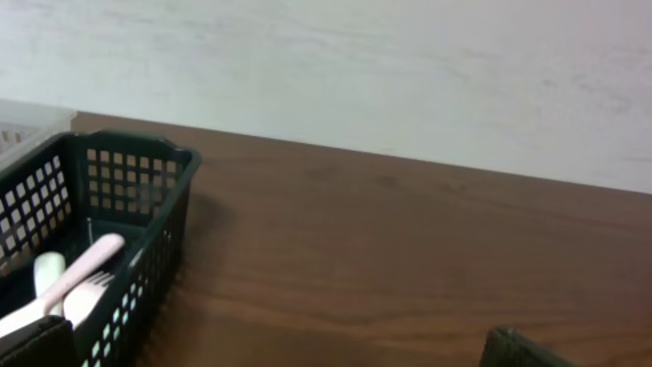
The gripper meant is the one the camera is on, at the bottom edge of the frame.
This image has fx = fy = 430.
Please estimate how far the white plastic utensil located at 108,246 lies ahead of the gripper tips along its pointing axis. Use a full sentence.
Ignoring sideways offset, the white plastic utensil located at 108,246 is ahead of the fingertips along the gripper's pointing direction by 24.2cm.
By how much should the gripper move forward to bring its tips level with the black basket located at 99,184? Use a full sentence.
Counting only the direction the gripper points, the black basket located at 99,184 is ahead of the jaw tips by 28.8cm.
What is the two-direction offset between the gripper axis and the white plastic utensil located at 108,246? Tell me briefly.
Move the gripper 14.2cm left and 11.7cm down.
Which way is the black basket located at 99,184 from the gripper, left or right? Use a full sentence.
To reach the black basket located at 99,184, the hand has to go left.
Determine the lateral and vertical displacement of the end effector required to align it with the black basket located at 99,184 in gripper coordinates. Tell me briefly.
The gripper should go 16.1cm left and 8.0cm down.
